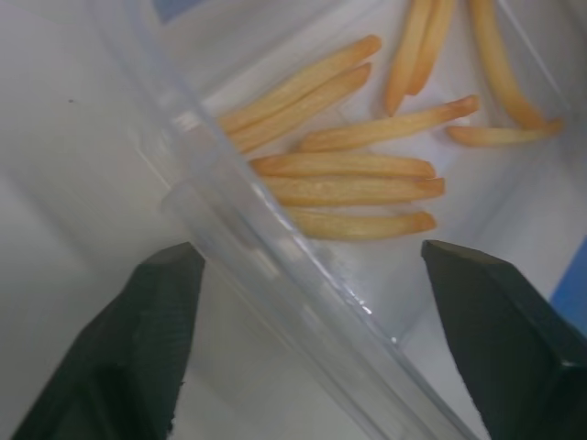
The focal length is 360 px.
Does point (479, 231) sit beyond the 70 millimeters mark from the camera? Format: JSON

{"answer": true}

Depth reading at point (412, 187)? [millimeters] Format: JSON

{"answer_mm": 140}

Now find how far point (320, 194) is from point (55, 236). [millimeters] Format: JSON

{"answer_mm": 82}

Ranking point (55, 236) and point (523, 325) by distance from the camera, which comes out farther? Format: JSON

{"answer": "point (55, 236)"}

What depth does the camera see point (136, 153) at? [millimeters] Format: JSON

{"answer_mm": 109}

